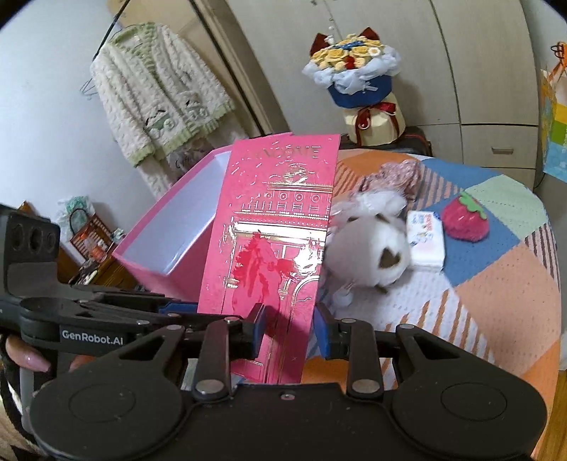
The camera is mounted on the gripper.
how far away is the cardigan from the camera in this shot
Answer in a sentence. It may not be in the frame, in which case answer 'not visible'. The distance from the camera to the cardigan comes out to 84.8cm.
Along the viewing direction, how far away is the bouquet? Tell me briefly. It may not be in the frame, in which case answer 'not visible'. The distance between the lens and the bouquet is 54.4cm.
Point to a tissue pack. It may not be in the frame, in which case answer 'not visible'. (425, 238)
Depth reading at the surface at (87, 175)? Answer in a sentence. Judging by eye, the surface at (87, 175) is 116.3cm from the camera.
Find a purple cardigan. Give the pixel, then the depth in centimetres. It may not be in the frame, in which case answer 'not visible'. not visible
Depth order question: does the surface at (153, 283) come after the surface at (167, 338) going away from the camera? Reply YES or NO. YES
